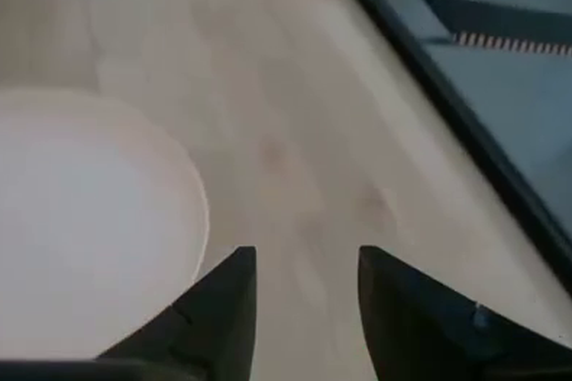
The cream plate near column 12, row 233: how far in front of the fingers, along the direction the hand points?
11.8 cm

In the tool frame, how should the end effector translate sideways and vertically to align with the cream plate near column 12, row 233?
13.7 cm to the left, then 5.3 cm down

